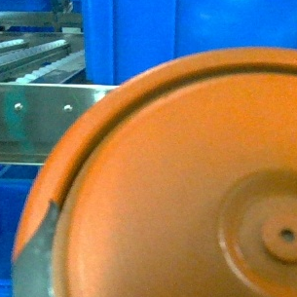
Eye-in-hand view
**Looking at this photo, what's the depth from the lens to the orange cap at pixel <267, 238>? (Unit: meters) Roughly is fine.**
Depth: 0.07 m.

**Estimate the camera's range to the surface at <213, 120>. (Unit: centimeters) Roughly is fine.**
Around 9 cm.

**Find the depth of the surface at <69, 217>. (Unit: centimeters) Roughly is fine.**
Approximately 8 cm.

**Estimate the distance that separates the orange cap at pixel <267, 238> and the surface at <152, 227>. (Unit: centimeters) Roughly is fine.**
My estimate is 2 cm.

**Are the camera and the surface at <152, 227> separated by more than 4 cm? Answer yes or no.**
Yes.

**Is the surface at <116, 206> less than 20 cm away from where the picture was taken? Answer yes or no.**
Yes.

